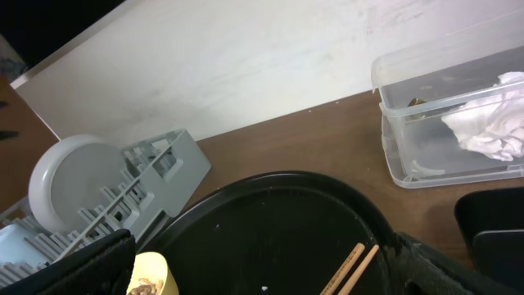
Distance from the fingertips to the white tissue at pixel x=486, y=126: 11.2in.
